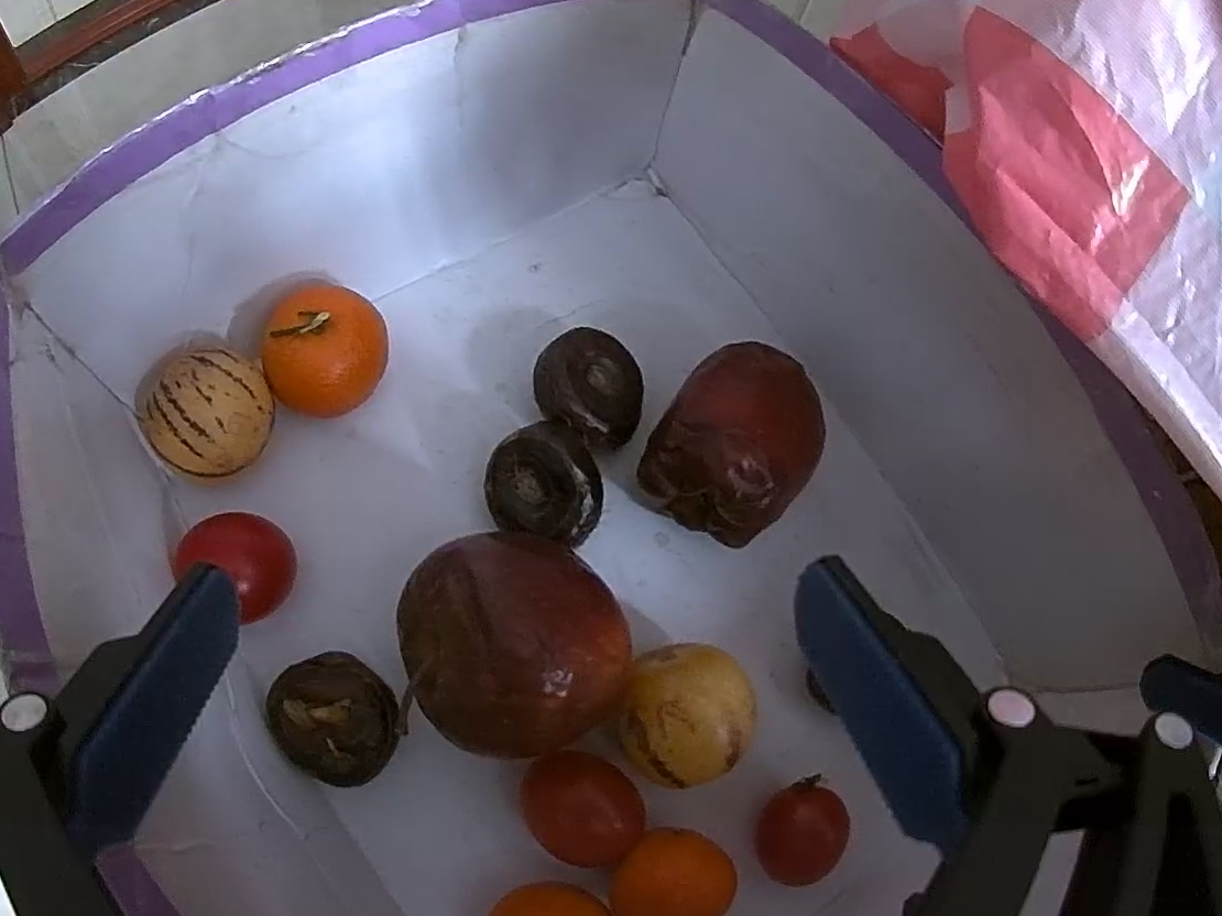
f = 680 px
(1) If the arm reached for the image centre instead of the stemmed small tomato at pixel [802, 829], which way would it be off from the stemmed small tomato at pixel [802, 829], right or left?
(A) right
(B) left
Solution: (B) left
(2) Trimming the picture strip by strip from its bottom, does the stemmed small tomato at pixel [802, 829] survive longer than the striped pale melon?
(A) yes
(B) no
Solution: (B) no
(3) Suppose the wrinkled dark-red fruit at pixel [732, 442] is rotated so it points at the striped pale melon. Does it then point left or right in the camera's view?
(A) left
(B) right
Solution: (A) left
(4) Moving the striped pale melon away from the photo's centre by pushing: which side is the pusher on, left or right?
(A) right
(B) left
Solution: (A) right
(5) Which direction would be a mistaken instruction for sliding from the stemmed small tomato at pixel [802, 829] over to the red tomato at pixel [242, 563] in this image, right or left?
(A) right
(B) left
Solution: (A) right
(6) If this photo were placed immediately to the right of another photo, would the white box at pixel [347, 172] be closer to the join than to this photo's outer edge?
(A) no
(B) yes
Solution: (B) yes
